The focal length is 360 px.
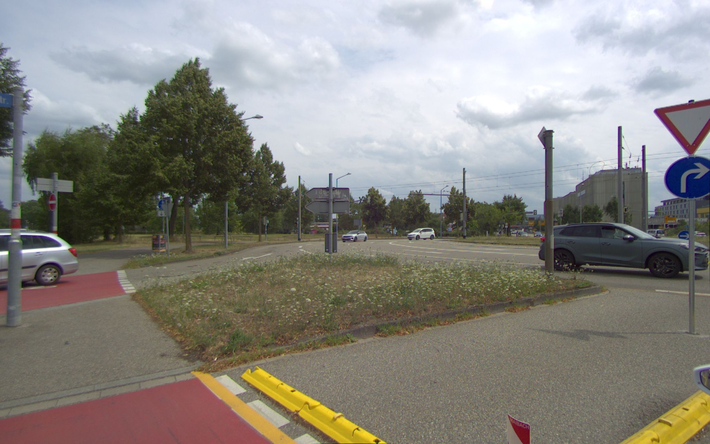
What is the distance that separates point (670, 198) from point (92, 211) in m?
36.7

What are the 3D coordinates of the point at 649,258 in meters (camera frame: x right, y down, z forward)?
(8.61, 0.97, 10.75)

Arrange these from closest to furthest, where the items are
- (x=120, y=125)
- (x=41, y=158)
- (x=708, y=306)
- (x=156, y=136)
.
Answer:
(x=708, y=306)
(x=120, y=125)
(x=156, y=136)
(x=41, y=158)

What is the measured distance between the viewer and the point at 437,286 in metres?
6.63

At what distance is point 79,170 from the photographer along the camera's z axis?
31109 mm

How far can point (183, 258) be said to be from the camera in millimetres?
18122

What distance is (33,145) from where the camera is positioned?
3397 cm

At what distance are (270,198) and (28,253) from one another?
113ft

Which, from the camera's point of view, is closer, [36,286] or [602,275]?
[36,286]

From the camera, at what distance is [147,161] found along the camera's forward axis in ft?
66.5

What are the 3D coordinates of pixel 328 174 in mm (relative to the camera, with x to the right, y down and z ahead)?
(-1140, -1891, 14219)

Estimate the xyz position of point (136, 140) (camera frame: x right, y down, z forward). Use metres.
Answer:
(-12.36, -4.52, 20.33)

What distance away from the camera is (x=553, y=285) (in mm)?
7852

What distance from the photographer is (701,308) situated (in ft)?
21.4

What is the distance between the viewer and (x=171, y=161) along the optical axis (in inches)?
765

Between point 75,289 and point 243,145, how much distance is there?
15.4 metres

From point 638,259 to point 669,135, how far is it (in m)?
7.19

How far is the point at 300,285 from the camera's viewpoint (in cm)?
823

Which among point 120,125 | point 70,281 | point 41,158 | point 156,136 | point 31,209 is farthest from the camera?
point 31,209

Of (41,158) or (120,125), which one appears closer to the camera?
(120,125)

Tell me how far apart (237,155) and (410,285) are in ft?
67.5

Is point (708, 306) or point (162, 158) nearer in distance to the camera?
point (708, 306)

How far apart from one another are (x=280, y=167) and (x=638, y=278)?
124 feet
